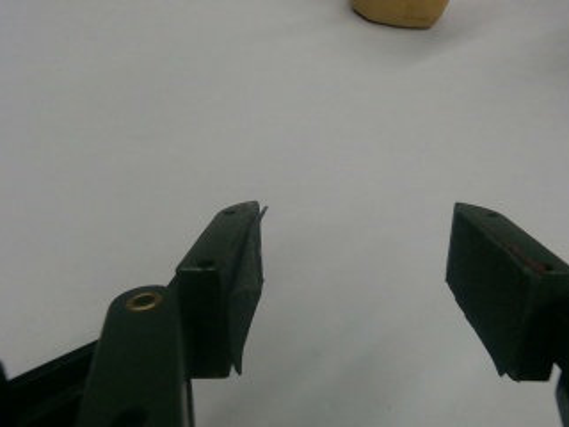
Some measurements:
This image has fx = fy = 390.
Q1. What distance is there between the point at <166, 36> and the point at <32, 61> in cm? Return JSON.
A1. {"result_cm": 8.3}

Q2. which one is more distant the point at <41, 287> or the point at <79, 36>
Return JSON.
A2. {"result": "point at <79, 36>"}

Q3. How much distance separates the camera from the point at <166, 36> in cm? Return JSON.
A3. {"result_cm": 27.8}

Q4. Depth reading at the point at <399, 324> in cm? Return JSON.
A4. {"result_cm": 16.9}

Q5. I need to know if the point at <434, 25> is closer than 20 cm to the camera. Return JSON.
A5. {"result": false}

